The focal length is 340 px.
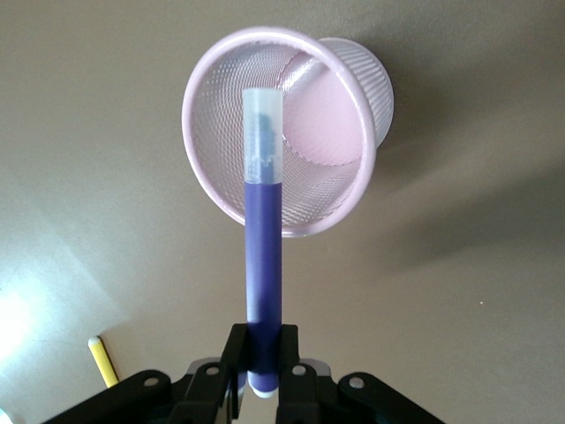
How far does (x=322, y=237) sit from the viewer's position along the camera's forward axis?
27.3cm

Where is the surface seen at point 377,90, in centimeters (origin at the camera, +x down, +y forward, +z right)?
(-6.5, 17.7, 4.8)

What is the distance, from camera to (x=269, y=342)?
5.64 inches

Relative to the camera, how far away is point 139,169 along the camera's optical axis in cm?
32.0

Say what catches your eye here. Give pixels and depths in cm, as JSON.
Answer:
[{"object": "purple pen", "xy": [262, 256], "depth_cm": 13.5}, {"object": "holder", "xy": [354, 186], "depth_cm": 14.1}]

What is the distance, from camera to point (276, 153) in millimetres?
127

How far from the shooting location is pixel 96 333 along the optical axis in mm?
496

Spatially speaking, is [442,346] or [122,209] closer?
[442,346]

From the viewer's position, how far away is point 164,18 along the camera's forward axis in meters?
0.245

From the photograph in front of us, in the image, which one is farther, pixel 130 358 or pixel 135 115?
pixel 130 358

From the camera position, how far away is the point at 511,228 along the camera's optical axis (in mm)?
215

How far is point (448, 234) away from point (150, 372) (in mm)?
201

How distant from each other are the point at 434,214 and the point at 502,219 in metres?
0.040

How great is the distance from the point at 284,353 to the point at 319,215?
63mm

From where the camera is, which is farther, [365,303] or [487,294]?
[365,303]

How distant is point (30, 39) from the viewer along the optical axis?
302 millimetres

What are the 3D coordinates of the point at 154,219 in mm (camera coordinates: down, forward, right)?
(4, 342, -131)

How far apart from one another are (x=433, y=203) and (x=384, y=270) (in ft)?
0.217
